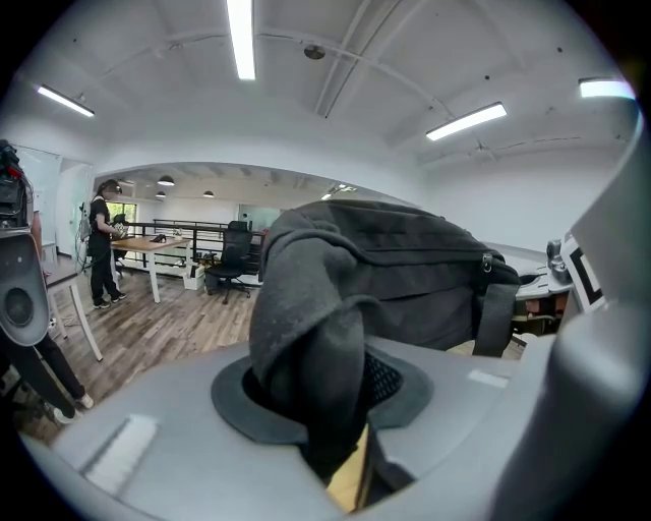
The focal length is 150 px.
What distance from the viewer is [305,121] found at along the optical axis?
2.227 m

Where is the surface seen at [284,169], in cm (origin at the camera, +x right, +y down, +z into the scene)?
(-62.9, -151.7, 233.5)

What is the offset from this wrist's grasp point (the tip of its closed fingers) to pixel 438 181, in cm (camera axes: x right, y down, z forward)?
(274.4, -187.7, 274.8)

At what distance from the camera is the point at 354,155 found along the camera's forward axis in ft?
8.529

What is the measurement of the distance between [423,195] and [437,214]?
1.912 ft

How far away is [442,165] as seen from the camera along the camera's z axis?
2.682m

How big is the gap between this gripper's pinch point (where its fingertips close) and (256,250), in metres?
2.809

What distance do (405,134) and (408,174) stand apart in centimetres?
89.5

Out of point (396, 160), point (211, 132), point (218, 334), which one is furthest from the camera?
point (396, 160)

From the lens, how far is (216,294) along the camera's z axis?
2.046m

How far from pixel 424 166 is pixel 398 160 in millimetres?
814

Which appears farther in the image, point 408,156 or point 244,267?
point 408,156

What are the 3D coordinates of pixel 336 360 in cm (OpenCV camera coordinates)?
(0.7, 5.0, 6.7)

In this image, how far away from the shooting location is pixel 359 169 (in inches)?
105.48

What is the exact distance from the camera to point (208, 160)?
194.6 centimetres

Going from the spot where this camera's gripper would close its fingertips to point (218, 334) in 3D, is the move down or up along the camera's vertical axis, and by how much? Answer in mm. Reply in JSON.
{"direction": "down", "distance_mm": 720}

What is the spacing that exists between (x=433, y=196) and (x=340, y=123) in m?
2.662

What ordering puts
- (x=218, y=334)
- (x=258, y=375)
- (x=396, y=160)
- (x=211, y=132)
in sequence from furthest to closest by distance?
(x=396, y=160)
(x=211, y=132)
(x=218, y=334)
(x=258, y=375)

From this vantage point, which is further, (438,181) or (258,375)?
(438,181)

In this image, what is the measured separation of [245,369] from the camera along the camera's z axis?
6.6 centimetres

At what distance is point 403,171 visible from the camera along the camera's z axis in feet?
9.617

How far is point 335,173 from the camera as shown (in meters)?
2.575

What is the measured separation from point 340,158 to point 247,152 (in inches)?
64.62

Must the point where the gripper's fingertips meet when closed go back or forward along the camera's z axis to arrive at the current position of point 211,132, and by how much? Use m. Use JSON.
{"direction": "forward", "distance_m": 1.726}

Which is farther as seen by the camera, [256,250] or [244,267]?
[256,250]

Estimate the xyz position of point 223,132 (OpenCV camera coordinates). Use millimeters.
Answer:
(-1683, -2169, 1905)

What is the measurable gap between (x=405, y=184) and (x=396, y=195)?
16.32 inches
